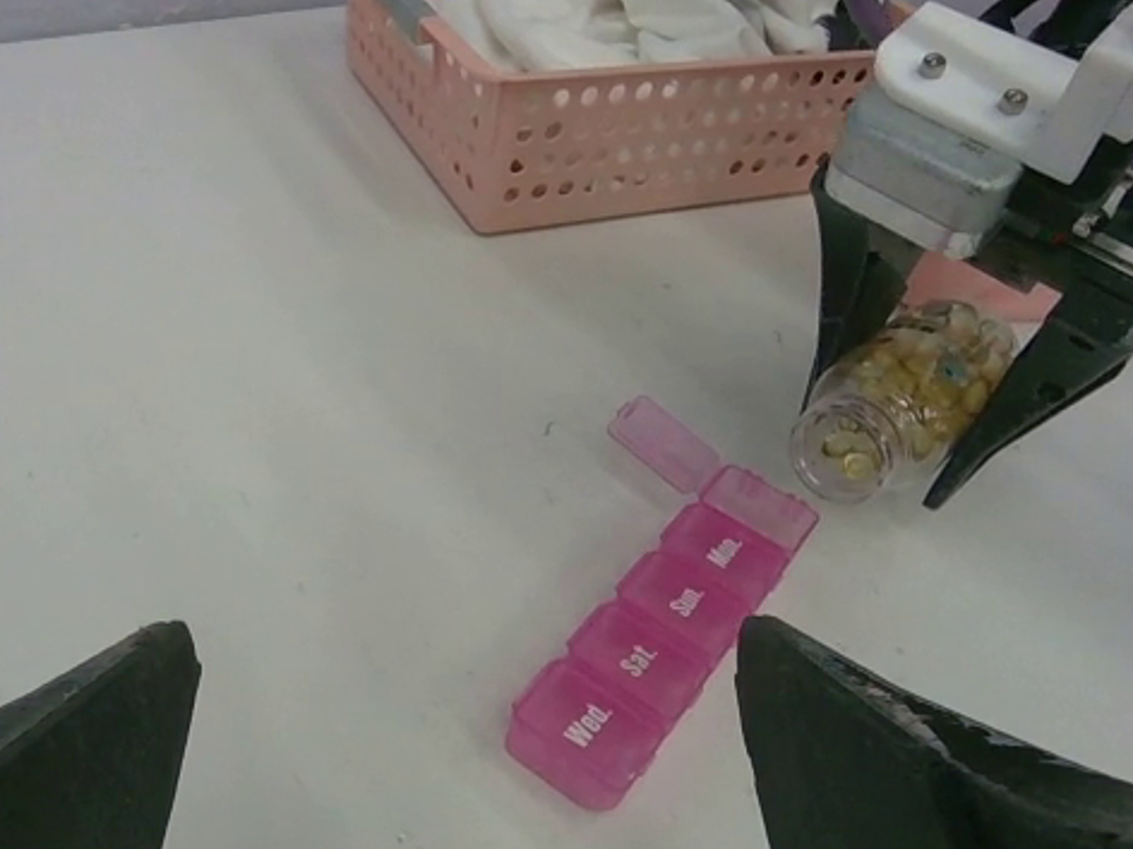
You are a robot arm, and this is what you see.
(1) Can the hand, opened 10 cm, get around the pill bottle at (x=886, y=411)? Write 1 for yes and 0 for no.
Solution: 1
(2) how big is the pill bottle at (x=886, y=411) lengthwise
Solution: close to 0.086 m
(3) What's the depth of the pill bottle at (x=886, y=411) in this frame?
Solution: 0.308 m, roughly.
